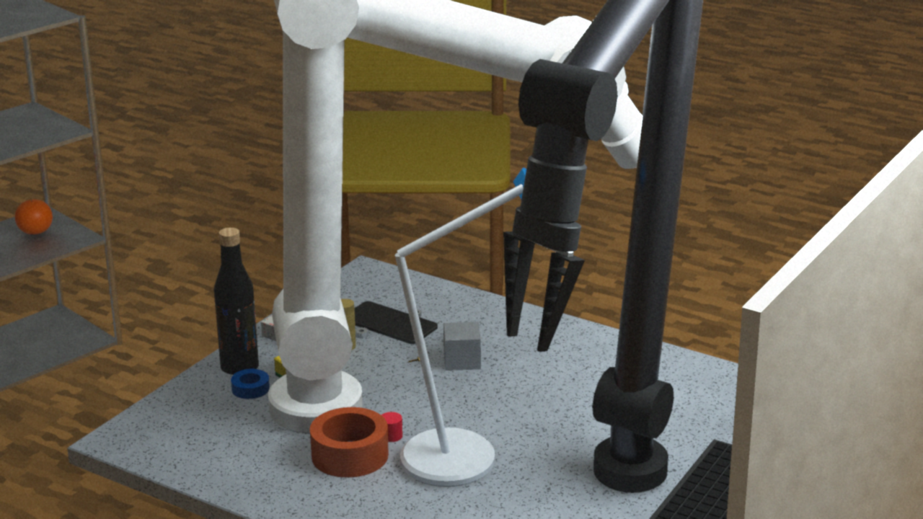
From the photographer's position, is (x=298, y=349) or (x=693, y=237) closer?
(x=298, y=349)

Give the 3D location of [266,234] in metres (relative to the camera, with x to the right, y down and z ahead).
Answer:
(-0.519, -0.066, 4.517)

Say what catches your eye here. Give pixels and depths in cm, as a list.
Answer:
- phone (390, 321): 275.2 cm

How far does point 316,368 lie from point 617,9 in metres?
0.750

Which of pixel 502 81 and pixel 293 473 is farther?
pixel 502 81

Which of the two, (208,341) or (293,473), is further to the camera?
(208,341)

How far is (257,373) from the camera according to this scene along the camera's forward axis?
101.88 inches

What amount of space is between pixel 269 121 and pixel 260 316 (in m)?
1.260

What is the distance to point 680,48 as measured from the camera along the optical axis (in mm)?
2126

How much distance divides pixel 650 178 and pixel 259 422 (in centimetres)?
71.3

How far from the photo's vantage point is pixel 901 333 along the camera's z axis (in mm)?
2185

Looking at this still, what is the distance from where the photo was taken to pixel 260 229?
14.912 ft

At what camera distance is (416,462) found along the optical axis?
2.369 m

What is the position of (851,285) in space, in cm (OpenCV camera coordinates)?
(44.7, 3.0, 194.6)

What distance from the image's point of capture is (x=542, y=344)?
1962 mm

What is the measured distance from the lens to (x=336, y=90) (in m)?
2.280

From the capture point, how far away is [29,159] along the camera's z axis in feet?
16.350

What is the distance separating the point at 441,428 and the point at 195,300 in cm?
193.2
